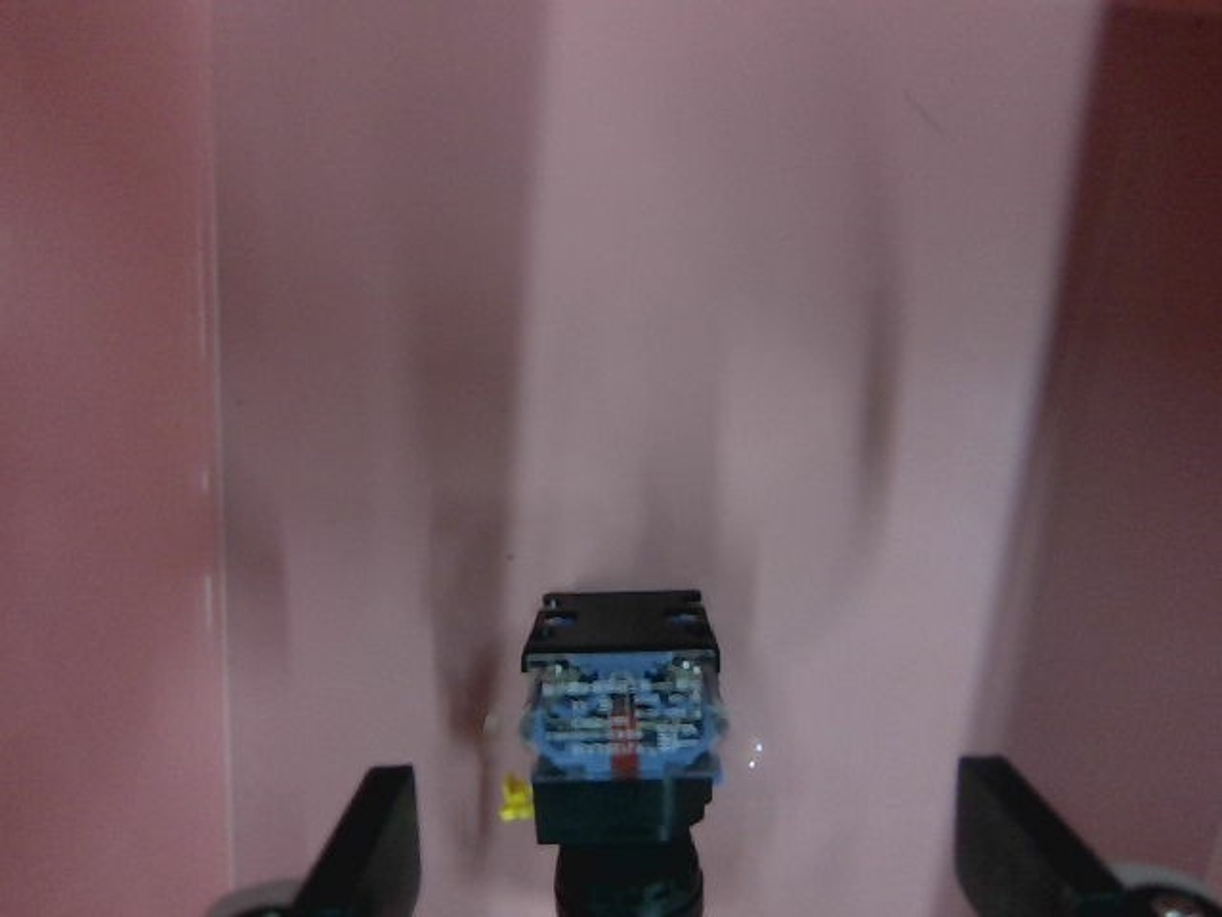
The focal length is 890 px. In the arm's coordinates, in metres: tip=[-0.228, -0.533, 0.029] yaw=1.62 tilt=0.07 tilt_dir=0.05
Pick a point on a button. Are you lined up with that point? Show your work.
Button: at (625, 717)
Going straight down, the gripper lands at: (681, 780)
Gap right in the picture ≈ -0.009 m
Gap up in the picture ≈ 0.015 m
Picture right, in the arm's axes = (cos(yaw), sin(yaw)) = (cos(1.62), sin(1.62)) = (-0.049, 0.999)
Picture up, in the arm's axes = (-sin(yaw), cos(yaw)) = (-0.999, -0.049)
Move = gap right × picture right + gap up × picture up = -0.009 × (-0.049, 0.999) + 0.015 × (-0.999, -0.049) = (-0.015, -0.010) m
Target = tip + move = (-0.228, -0.533) + (-0.015, -0.010) = (-0.243, -0.543) m
Length of the move = √((-0.015)² + (-0.010)²) = 0.018 m
Lined up (within 0.02 m)? 0.018 < 0.02, so yes
